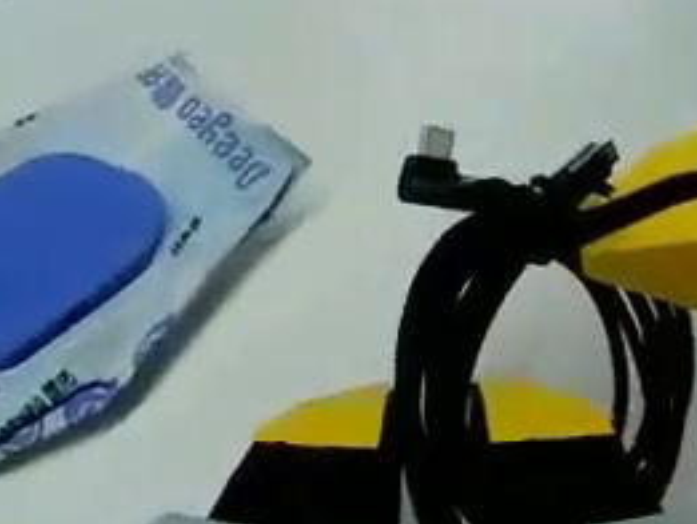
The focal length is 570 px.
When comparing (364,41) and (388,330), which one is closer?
(388,330)

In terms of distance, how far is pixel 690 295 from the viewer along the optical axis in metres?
0.12

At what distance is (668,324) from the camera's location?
6.02 inches

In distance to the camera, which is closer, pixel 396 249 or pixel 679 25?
pixel 396 249

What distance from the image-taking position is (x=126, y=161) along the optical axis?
22.9cm

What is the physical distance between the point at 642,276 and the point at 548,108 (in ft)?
0.79

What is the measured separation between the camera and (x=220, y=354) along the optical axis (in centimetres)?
21.8

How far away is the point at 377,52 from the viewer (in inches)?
12.84

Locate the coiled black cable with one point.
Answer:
(436, 367)

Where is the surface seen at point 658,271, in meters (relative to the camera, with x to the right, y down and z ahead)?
(0.075, 0.005, 0.123)

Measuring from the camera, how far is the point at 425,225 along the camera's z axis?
269 mm

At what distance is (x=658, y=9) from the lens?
1.533 feet

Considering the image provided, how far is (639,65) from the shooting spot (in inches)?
15.61

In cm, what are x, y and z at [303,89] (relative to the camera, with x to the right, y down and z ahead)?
(-2.6, -9.3, 29.7)

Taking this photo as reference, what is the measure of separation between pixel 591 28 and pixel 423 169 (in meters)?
0.38

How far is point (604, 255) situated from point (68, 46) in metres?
0.29

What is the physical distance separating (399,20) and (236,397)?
0.26m

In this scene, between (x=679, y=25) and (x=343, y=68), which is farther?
(x=679, y=25)
